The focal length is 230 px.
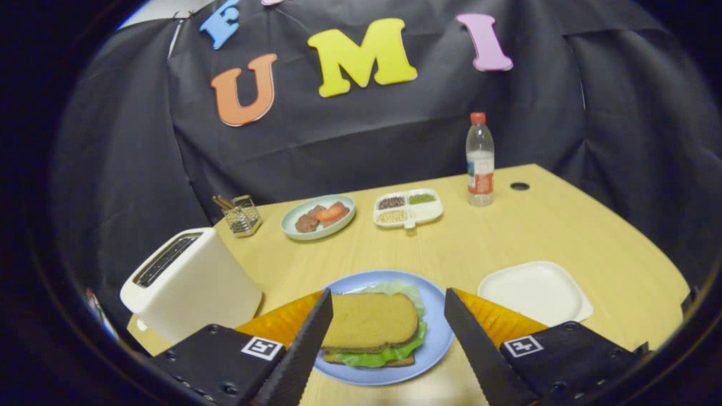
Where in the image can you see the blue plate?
(436,345)

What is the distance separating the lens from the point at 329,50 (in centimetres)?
65.0

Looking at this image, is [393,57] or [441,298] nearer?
[441,298]

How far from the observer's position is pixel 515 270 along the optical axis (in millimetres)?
274

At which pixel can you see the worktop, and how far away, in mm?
(573, 231), 303 mm

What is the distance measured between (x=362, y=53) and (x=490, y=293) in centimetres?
87.3

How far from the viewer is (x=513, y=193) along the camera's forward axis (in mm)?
515

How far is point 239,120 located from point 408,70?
26.88 inches

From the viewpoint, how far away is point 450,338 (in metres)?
0.20

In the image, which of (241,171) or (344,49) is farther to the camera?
(241,171)

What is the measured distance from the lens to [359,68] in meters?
0.68

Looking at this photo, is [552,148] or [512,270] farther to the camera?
[552,148]

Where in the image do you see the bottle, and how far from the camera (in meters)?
(480, 159), 0.440 meters

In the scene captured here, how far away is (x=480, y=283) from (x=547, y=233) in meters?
0.21

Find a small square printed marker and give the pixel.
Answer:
(260, 347)

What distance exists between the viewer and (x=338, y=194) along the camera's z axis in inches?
34.52

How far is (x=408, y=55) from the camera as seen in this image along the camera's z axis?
0.64 meters

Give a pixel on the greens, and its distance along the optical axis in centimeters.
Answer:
[389, 355], 19.3 centimeters

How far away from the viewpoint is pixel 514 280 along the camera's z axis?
260mm

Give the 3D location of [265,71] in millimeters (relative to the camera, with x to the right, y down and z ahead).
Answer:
(-403, -571, 695)

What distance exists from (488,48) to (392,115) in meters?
0.49

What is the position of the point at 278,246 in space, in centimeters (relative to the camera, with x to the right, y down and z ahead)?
(-20.0, 12.1, 52.0)
